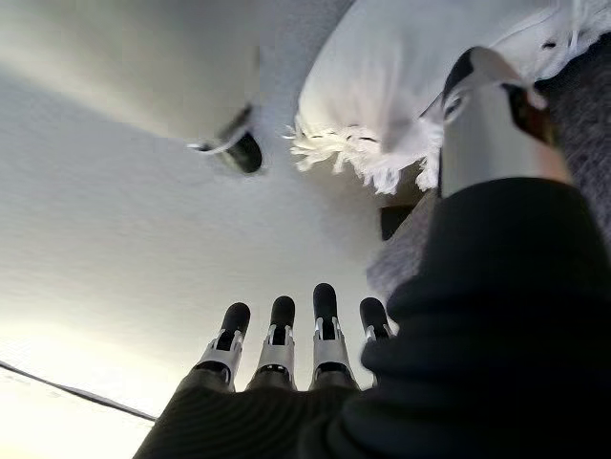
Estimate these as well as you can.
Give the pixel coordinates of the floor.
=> x=114, y=220
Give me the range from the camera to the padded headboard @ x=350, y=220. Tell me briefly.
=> The camera can't see the padded headboard from here.
